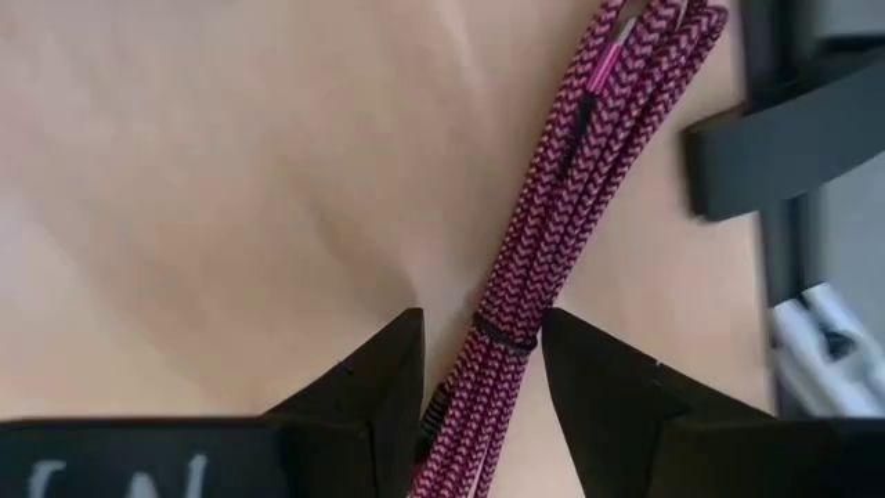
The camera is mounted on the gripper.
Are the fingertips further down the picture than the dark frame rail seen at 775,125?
yes
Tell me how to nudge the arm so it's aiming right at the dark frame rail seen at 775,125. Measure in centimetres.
7.4 right and 4.7 up
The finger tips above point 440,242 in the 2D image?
no
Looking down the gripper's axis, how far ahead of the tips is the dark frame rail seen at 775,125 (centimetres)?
2.2
